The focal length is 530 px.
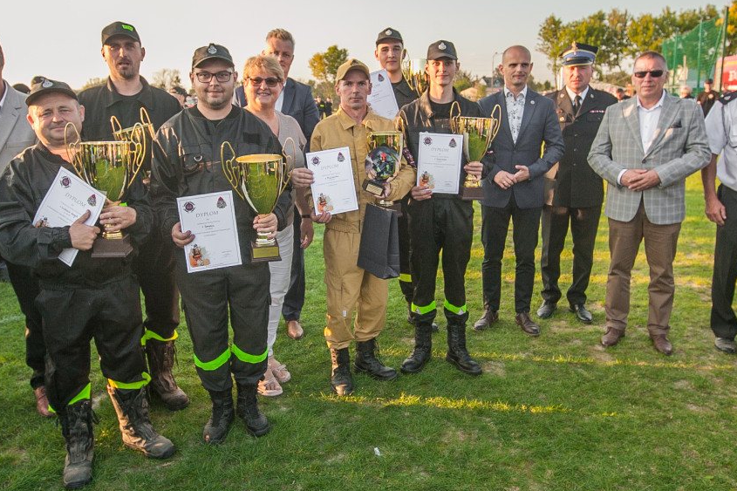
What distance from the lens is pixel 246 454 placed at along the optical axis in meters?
3.45

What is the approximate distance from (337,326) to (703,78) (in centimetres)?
2999

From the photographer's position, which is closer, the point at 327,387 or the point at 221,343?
the point at 221,343

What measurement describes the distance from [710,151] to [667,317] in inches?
62.7

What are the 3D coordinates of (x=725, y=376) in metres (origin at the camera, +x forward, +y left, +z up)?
(4.60, -3.02, -1.11)

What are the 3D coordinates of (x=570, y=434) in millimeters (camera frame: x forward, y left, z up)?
(3678, -1380, -1292)

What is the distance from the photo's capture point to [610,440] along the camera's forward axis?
3.62 meters

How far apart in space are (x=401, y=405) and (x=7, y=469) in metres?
2.68

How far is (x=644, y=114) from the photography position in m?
4.99

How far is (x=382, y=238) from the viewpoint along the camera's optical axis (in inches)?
161

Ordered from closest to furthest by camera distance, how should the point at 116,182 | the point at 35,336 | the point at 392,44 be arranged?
the point at 116,182 < the point at 35,336 < the point at 392,44

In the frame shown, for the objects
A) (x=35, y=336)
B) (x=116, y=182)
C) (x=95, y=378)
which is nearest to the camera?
(x=116, y=182)

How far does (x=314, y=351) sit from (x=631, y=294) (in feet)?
13.6

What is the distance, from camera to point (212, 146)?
3.36 metres

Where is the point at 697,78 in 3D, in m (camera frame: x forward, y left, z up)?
(26.15, -16.12, 8.24)

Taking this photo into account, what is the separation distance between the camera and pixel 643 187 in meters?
4.83

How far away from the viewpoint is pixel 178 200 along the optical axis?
325 centimetres

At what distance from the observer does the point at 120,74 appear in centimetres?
387

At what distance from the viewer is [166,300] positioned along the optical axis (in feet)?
13.2

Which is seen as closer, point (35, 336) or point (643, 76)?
point (35, 336)

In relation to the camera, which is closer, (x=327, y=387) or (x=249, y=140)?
(x=249, y=140)

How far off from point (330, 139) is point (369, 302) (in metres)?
1.37

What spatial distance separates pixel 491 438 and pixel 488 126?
7.75 ft
